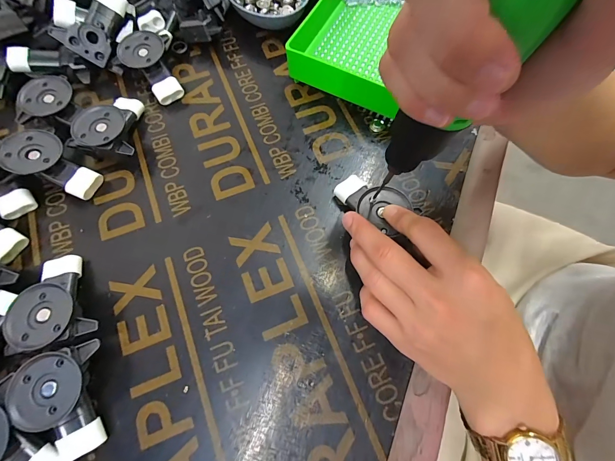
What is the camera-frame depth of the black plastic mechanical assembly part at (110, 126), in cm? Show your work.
Edges: (72, 118), (140, 118)
Real span across the view ≈ 6.1 cm
Apparent span = 140 - 72 = 68 px
Focal length ≈ 290 px
Distance from the camera = focal length × real span / apparent span = 290 × 6.1 / 68 = 26.0 cm
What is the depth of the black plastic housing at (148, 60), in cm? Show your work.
Edges: (126, 35), (183, 96)
Real span across the view ≈ 8.1 cm
Apparent span = √((183 - 126)² + (96 - 35)²) = 83 px
Distance from the camera = focal length × real span / apparent span = 290 × 8.1 / 83 = 28.3 cm
